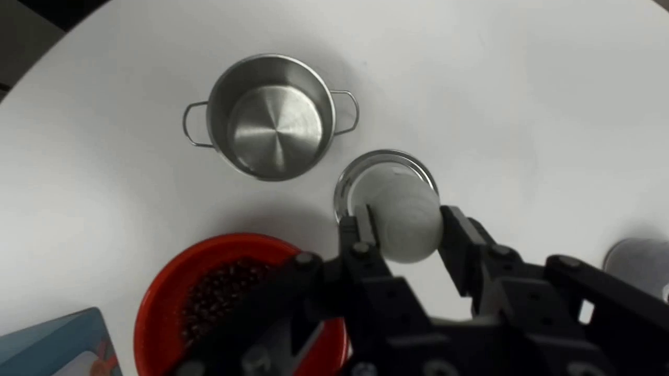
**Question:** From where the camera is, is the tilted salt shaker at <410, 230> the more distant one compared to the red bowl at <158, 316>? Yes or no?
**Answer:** no

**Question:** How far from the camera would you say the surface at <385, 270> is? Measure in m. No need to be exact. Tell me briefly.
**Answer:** 0.12m, roughly.

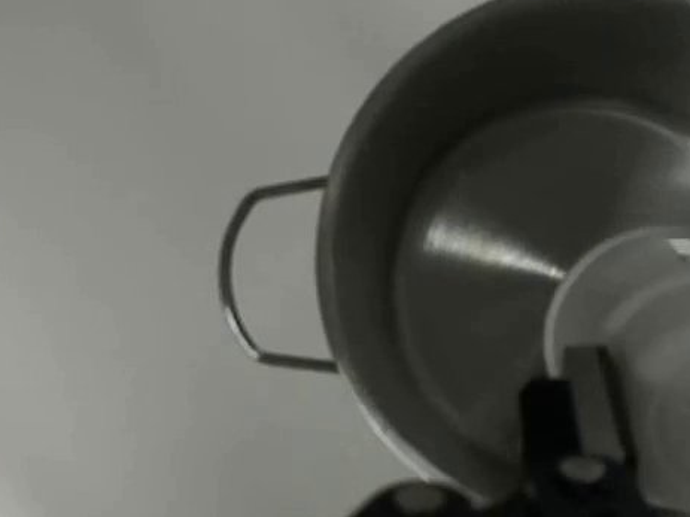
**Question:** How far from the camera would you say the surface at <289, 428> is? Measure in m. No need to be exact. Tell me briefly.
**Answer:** 0.26m, roughly.

